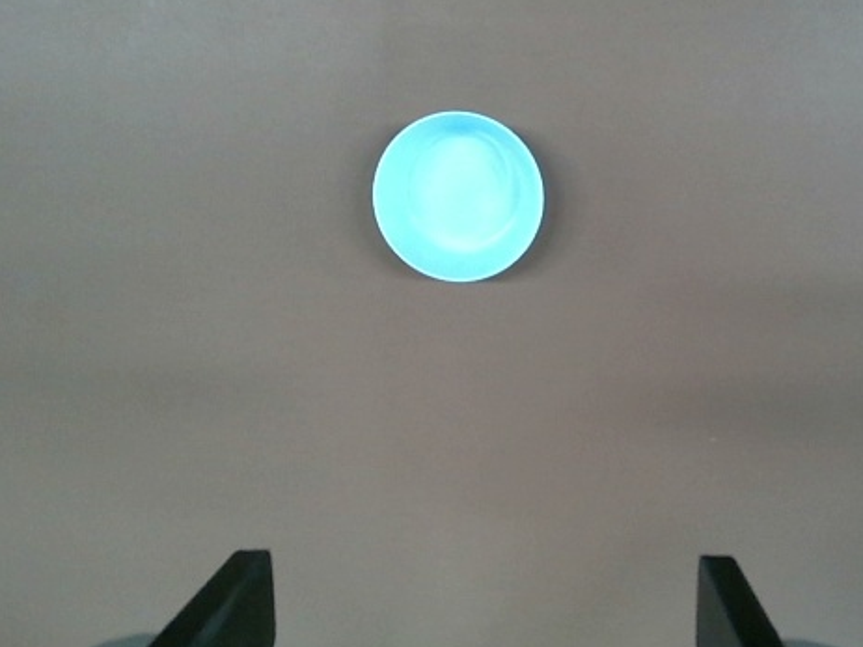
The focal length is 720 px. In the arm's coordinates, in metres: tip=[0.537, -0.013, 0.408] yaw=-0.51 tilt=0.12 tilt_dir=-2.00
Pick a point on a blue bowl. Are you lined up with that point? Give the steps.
Blue bowl: at (461, 196)
Spot straight below the gripper: (515, 260)
Error right in the image ≈ -0.040 m
Error up in the image ≈ 0.050 m
Image right, in the arm's axes = (cos(yaw), sin(yaw)) = (cos(-0.51), sin(-0.51)) = (0.873, -0.488)
Image up, in the arm's axes = (-sin(yaw), cos(yaw)) = (0.488, 0.873)
Move = error right * image right + error up * image up = -0.040 * (0.873, -0.488) + 0.050 * (0.488, 0.873) = (-0.011, 0.063) m
New position = tip + move = (0.537, -0.013) + (-0.011, 0.063) = (0.526, 0.050) m
Distance to move = sqrt((-0.011)^2 + 0.063^2) = 0.064 m
Lined up (within 0.02 m)? 0.064 >= 0.02, so no
